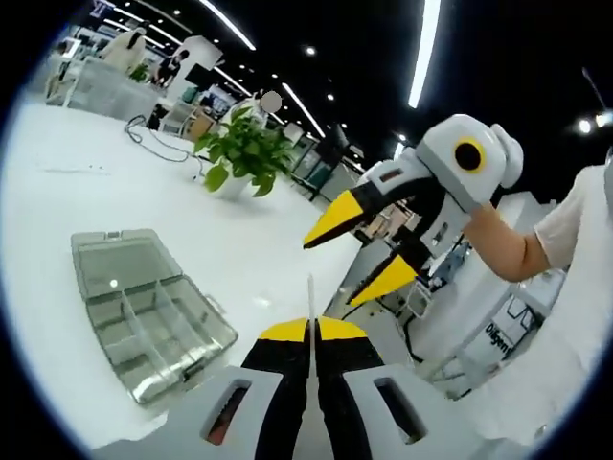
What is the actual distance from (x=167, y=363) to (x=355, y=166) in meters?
5.591

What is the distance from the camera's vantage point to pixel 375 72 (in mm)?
2459

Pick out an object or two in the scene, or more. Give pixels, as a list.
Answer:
- clear divider [311,295]

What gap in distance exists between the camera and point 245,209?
70.2 cm

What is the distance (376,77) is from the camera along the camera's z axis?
2560mm

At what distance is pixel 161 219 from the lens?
0.342 metres

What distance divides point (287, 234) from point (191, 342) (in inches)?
23.40

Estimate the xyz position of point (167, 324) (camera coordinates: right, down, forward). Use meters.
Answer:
(-0.185, 0.122, 0.189)

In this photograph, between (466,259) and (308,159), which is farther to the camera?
(308,159)

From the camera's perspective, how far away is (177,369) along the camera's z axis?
14.9 cm

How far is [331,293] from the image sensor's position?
573mm

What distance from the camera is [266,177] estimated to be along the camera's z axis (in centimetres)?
64.3

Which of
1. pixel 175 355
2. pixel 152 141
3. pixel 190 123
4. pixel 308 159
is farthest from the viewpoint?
pixel 308 159

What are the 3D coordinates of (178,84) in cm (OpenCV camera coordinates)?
(-236.6, -257.8, 231.5)

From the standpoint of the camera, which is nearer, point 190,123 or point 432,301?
point 432,301

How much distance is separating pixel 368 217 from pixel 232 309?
0.271m

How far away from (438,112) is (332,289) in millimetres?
3236

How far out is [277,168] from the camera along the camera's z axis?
2.124 ft
